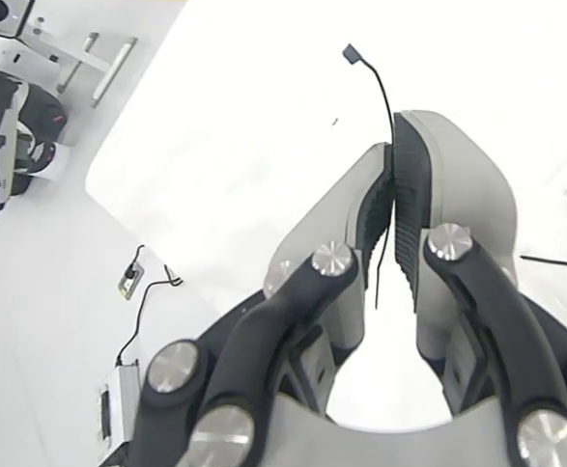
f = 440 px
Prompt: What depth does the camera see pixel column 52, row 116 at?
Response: Approx. 9.6 ft.

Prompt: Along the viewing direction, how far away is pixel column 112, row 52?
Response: Approx. 9.6 ft.

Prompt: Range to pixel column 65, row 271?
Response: Approx. 7.9 ft.

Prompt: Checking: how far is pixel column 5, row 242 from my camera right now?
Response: Approx. 10.0 ft.

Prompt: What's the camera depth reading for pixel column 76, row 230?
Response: Approx. 8.1 ft.

